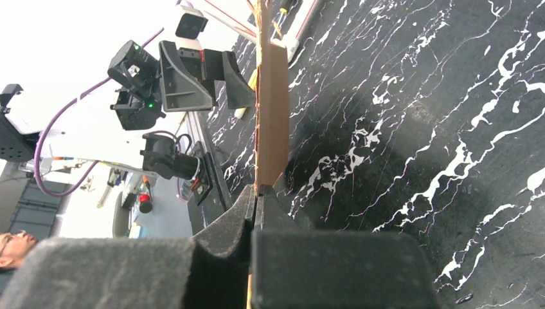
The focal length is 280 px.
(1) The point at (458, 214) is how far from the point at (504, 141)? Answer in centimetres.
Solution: 7.3
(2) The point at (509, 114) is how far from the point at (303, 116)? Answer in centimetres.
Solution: 27.5
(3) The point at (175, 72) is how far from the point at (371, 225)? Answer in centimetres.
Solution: 33.2
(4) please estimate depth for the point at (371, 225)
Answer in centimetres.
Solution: 31.2
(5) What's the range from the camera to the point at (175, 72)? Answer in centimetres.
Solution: 40.0
